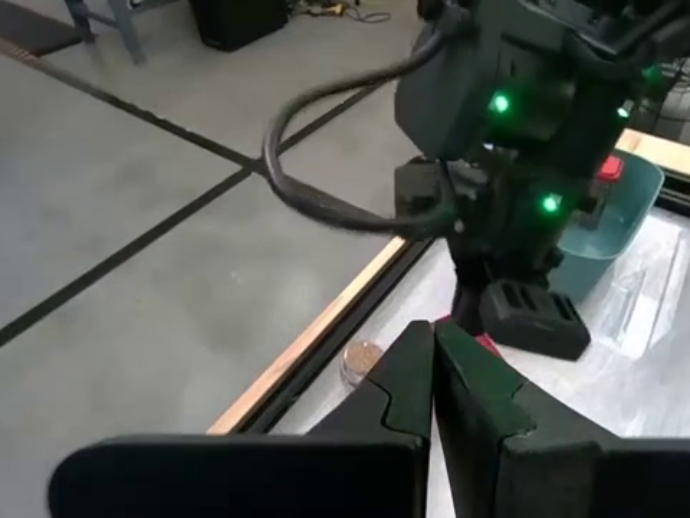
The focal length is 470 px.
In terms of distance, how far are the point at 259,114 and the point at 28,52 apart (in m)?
1.914

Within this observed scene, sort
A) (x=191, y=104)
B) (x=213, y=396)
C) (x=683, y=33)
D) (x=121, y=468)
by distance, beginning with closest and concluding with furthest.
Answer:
(x=121, y=468) < (x=683, y=33) < (x=213, y=396) < (x=191, y=104)

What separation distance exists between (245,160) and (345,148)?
48.2cm

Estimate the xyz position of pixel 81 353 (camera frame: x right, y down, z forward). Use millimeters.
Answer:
(-823, 296, 1543)

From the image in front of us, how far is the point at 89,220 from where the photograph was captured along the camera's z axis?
201.8 cm

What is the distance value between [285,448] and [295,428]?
396mm

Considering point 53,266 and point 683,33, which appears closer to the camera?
point 683,33

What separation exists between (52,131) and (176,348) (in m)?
1.721

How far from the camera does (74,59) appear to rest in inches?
127.04

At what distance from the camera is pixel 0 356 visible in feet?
5.121

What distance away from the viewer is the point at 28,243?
6.361 ft

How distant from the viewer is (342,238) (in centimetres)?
182.6

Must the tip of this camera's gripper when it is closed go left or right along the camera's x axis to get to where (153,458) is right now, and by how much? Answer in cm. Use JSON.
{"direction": "left", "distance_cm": 3.5}

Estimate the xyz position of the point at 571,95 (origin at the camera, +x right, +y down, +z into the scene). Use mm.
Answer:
(107, -77, 210)

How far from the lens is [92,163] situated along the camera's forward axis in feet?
7.663

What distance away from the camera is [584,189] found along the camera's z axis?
248 millimetres

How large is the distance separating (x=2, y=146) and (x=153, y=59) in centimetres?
110.4

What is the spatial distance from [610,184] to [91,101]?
2991mm

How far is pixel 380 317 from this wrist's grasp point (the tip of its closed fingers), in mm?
377

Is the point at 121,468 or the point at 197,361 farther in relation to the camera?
the point at 197,361

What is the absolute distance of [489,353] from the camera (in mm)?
84

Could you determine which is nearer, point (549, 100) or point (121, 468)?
point (121, 468)

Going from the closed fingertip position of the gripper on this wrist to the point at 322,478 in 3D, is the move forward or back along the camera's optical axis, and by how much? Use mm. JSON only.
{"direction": "back", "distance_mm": 73}

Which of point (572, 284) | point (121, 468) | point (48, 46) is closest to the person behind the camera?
point (121, 468)

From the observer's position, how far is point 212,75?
295.9 centimetres

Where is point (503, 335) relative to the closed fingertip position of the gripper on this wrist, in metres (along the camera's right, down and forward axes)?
(0.059, 0.019, 0.122)

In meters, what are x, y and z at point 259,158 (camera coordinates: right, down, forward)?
(-0.399, -0.475, 2.269)
